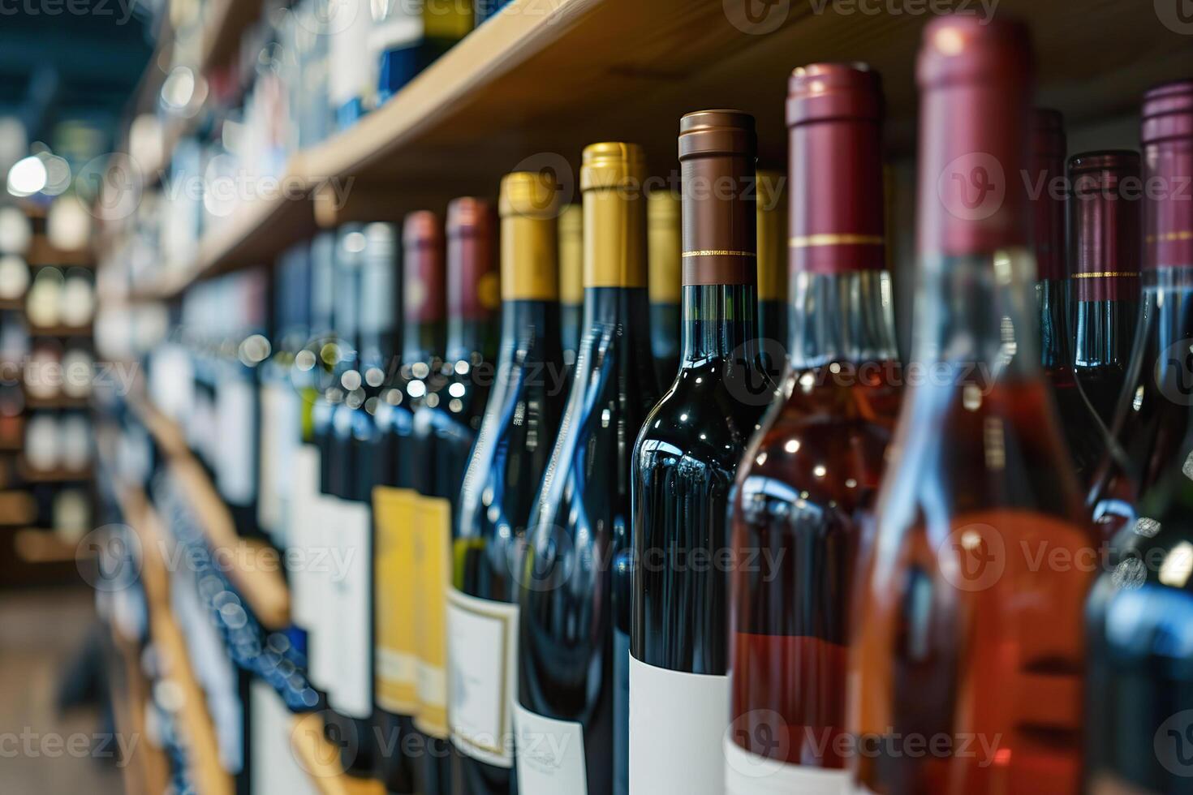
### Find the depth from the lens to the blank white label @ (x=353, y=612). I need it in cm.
89.7 cm

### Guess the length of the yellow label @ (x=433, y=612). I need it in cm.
11.9 cm

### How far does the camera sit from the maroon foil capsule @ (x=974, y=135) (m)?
0.463 m

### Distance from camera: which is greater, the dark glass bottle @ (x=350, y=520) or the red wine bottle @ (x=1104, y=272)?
The dark glass bottle

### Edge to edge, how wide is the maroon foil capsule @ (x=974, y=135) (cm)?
3.0 cm

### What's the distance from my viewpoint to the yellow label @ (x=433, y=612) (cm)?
81.5 cm

